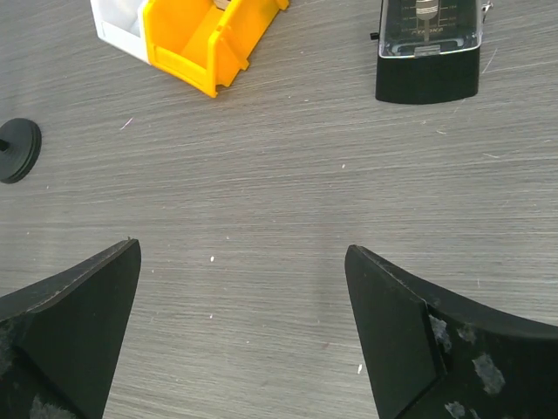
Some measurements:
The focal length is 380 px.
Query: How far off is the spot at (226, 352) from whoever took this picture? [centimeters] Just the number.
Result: 38.6
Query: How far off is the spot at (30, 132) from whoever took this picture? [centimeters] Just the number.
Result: 54.9
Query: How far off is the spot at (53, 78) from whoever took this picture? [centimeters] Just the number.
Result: 58.4
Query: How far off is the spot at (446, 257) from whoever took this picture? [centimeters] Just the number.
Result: 34.6
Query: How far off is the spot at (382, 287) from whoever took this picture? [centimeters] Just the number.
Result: 11.3
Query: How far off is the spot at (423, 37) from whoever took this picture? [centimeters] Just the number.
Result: 31.2
